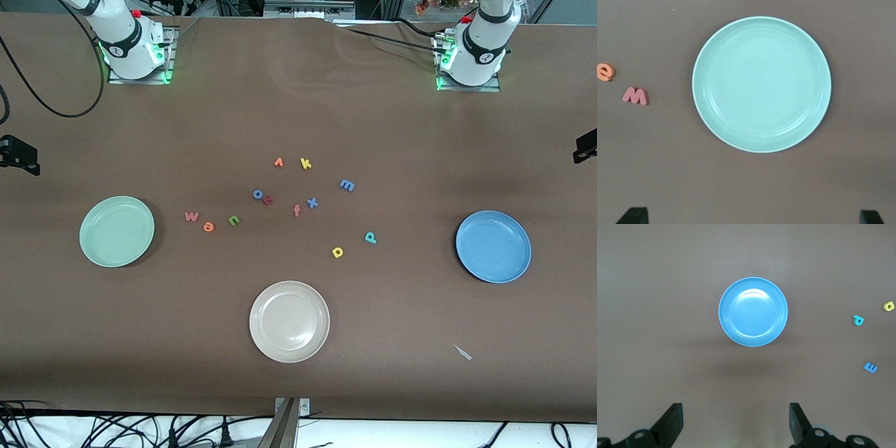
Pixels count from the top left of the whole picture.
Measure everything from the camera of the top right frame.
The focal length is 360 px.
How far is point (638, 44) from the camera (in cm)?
53.1
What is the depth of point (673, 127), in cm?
55.3
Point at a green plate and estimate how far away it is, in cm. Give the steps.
Position in the image: (761, 84)
Endpoints: (691, 84), (831, 84)
Apparent size = 831 - 691 = 140 px
Physical size ≈ 20.1 cm
Depth = focal length * physical size / apparent size = 360 * 20.1 / 140 = 51.7 cm
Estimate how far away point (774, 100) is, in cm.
53.7
